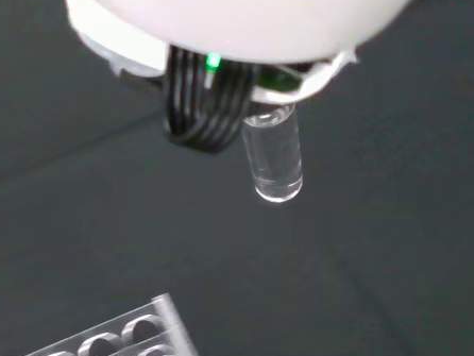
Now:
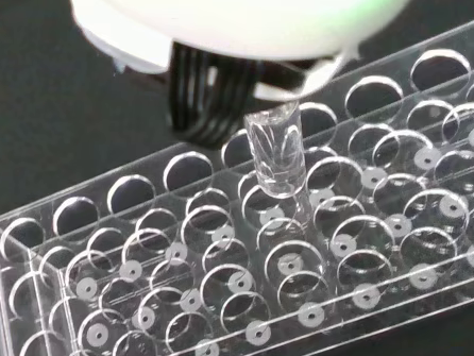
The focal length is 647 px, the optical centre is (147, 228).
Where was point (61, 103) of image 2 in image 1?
out of view
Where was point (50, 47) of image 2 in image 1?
out of view
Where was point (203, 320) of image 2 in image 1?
out of view
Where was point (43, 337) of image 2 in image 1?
out of view
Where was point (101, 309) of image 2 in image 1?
out of view
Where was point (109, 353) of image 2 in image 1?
out of view
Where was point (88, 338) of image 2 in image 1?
out of view
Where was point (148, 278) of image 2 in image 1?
out of view
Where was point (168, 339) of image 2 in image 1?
out of view
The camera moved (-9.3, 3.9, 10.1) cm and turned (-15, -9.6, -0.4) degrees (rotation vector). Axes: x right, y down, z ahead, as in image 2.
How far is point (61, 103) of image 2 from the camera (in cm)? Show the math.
Match in image 1: out of view, so can't triangulate
Depth by eye: about 36.8 cm
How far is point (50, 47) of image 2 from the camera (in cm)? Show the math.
Match in image 1: out of view, so can't triangulate
Depth by eye: about 38.5 cm
